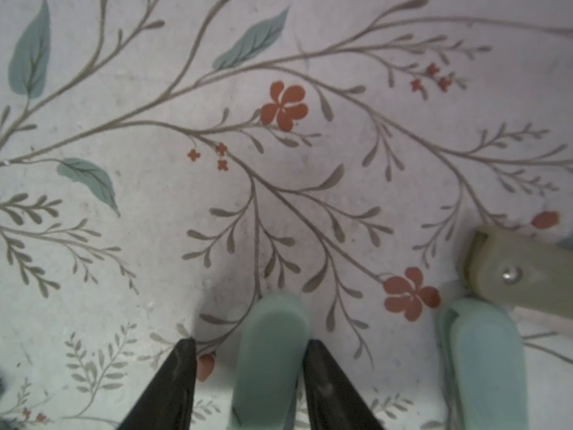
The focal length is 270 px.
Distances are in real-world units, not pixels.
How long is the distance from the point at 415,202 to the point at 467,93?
0.121 feet

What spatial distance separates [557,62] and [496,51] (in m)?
0.02

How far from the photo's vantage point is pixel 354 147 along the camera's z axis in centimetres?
9.5

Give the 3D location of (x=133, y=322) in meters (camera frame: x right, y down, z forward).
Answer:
(-0.059, 0.039, 0.096)

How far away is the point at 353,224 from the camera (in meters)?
0.10

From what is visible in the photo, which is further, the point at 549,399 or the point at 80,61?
the point at 549,399

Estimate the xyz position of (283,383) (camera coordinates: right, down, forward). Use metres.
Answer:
(-0.002, 0.053, 0.093)

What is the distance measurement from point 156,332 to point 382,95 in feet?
0.38

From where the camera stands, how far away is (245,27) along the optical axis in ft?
0.28

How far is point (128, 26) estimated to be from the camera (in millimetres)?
83

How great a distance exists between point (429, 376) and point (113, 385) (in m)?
0.12

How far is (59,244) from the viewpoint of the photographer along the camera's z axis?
0.09 meters

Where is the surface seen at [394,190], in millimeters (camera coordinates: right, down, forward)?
(36, -8, 98)

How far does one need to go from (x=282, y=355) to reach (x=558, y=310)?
89mm

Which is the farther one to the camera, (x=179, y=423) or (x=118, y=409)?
(x=118, y=409)

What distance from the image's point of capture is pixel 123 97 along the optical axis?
3.36 inches

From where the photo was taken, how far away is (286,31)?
0.09 meters

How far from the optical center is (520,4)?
93 mm

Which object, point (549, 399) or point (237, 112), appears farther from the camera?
point (549, 399)

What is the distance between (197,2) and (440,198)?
10.3cm

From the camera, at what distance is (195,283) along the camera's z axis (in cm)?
9.6
